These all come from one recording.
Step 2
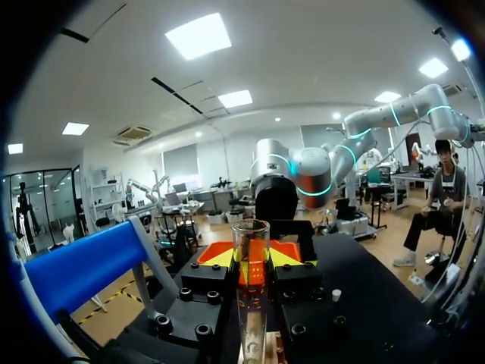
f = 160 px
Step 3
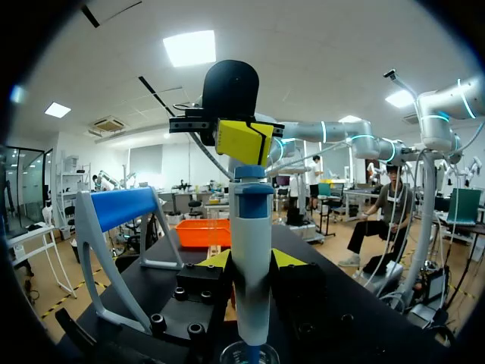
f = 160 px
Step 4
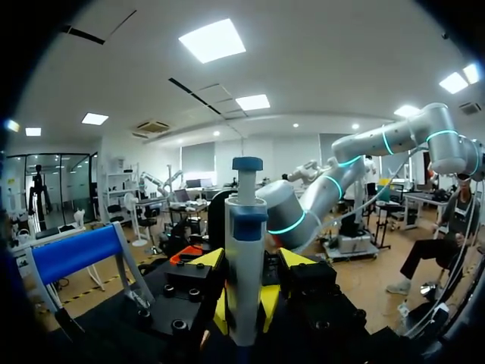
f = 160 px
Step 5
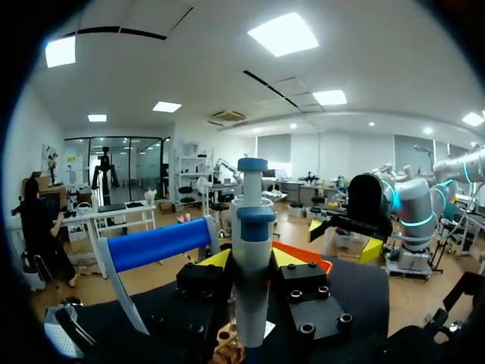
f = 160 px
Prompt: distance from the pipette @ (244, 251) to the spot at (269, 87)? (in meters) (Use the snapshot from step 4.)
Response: 2.91

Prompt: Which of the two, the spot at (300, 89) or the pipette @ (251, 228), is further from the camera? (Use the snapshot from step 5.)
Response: spot at (300, 89)

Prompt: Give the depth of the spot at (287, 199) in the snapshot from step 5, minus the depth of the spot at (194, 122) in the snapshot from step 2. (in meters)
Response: 2.08

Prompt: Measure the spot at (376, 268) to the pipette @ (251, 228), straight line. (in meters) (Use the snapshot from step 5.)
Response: 0.78

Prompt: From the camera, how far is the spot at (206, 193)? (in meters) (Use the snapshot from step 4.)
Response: 5.57

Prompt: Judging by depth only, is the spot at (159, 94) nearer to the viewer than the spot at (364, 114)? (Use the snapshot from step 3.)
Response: yes

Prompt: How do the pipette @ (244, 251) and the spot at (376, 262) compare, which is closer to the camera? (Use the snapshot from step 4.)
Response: pipette @ (244, 251)

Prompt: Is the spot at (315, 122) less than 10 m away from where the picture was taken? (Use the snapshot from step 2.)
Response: yes

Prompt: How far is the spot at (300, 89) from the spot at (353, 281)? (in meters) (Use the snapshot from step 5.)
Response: 2.94

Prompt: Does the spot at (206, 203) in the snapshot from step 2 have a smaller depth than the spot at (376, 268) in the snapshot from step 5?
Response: no

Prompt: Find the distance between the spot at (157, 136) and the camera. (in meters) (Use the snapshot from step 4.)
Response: 4.28

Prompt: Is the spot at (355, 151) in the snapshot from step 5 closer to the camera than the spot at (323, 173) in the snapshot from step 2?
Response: no

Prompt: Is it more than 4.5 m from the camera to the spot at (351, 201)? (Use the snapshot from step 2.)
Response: no

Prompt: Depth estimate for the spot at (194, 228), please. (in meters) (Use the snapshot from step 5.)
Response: 0.38

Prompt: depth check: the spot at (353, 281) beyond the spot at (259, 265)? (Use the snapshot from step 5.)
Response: yes

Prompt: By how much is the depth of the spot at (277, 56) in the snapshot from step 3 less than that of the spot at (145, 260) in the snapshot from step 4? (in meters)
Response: 0.34

